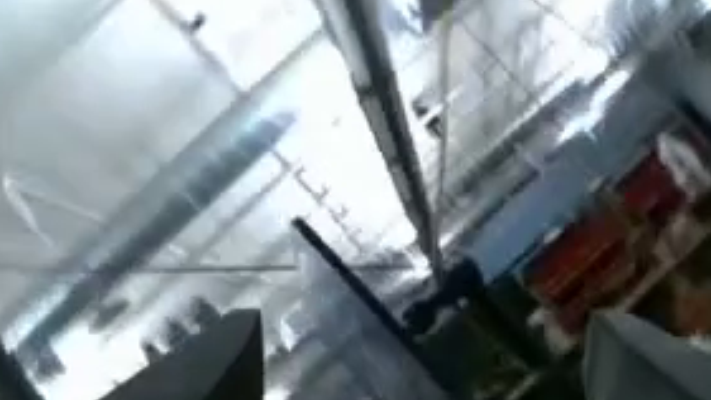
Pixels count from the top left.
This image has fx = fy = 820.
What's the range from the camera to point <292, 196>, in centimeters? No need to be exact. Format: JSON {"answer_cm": 344}
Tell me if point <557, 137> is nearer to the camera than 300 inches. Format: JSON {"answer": true}
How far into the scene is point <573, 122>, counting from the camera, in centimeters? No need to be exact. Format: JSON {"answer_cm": 423}
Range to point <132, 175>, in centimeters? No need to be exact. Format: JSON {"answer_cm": 289}
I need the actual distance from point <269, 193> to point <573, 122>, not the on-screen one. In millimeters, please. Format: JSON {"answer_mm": 1758}
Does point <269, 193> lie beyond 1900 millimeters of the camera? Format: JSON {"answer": true}
